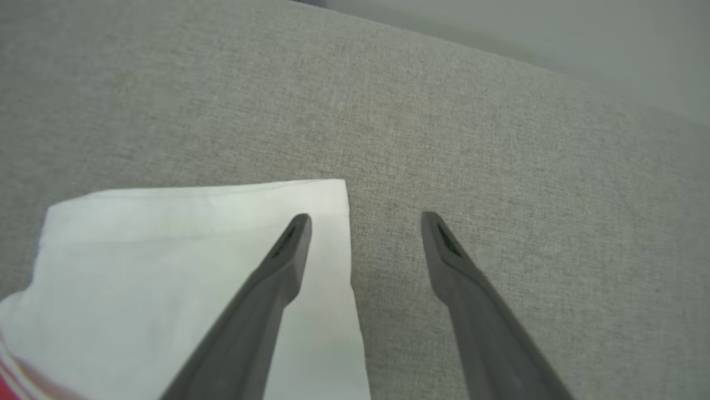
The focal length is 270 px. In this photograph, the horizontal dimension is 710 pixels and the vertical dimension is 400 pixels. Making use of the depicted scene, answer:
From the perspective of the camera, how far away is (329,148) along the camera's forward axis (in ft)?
0.438

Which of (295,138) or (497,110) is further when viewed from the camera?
(497,110)

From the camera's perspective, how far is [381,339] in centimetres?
11.6

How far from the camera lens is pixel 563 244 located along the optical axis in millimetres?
138

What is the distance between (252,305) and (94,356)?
0.279ft

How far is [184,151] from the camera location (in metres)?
0.124

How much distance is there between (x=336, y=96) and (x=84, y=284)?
137 mm

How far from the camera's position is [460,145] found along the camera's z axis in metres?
0.144

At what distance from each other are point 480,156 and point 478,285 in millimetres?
90

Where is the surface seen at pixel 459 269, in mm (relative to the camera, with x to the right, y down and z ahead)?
(31, 20, 80)

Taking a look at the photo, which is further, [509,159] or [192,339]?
[509,159]

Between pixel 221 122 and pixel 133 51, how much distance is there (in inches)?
2.46

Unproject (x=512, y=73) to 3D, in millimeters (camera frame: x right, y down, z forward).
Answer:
(98, -78, 166)

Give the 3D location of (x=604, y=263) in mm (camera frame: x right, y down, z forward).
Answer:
(132, 33, 139)

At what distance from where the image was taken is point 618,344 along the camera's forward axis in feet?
0.429

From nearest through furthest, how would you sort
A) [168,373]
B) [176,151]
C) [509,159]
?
[168,373] → [176,151] → [509,159]

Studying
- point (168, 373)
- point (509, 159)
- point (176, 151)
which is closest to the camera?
point (168, 373)

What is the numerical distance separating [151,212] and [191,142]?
35 mm

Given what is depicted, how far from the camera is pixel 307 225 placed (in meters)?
0.100

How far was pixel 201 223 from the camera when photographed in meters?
0.115

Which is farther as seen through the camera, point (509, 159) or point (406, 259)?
point (509, 159)

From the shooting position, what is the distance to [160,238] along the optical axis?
0.364 feet

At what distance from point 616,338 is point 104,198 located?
0.250 meters
